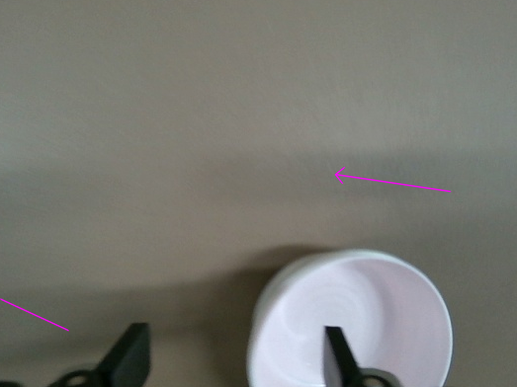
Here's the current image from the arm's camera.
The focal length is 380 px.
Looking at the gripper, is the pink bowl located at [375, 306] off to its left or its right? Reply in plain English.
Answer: Aligning the TCP with the pink bowl located at [375, 306] requires a shift to the right.
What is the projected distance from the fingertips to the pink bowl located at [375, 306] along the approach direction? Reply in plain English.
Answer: Ignoring sideways offset, the pink bowl located at [375, 306] is ahead of the fingertips along the gripper's pointing direction by 3.2 inches.
